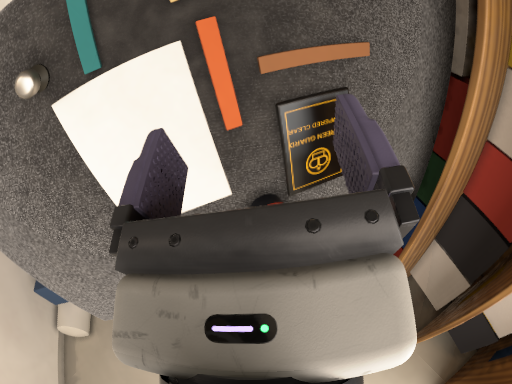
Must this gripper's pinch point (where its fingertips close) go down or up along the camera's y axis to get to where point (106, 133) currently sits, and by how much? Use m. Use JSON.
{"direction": "up", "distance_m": 0.057}

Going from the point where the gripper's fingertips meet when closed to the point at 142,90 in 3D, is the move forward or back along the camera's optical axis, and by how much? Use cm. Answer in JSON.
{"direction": "forward", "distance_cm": 15.0}

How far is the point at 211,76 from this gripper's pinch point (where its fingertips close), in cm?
22.3

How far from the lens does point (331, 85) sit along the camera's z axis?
370 mm

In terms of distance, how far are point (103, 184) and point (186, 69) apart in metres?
0.24

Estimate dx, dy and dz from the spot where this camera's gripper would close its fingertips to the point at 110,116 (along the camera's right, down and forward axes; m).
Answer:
(-0.215, -0.079, 0.154)

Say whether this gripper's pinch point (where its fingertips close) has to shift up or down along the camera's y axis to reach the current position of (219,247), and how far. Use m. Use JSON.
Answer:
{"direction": "down", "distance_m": 0.050}

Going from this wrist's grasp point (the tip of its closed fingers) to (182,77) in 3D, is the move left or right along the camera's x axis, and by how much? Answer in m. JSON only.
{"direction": "left", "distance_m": 0.102}

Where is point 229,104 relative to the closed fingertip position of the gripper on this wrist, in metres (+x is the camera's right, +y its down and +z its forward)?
(-0.038, -0.101, 0.205)

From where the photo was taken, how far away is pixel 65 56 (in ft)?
0.65

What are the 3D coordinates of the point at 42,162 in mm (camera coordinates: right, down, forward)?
(-370, -51, 273)

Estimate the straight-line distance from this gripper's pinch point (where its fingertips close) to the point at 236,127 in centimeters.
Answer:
25.6

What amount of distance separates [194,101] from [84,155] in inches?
8.05

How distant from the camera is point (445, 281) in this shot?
0.74 metres

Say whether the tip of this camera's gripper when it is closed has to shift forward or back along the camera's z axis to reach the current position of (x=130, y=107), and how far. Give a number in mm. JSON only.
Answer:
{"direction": "forward", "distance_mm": 159}

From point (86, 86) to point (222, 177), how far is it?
28.5 cm

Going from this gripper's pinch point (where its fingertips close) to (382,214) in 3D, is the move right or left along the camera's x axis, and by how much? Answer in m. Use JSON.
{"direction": "right", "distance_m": 0.039}

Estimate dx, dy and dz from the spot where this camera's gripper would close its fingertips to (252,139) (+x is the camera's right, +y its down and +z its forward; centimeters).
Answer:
(-0.4, -5.9, 26.8)

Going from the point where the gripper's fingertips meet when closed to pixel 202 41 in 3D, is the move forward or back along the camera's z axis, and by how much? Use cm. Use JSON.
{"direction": "forward", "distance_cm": 13.1}

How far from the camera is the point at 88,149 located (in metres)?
0.30
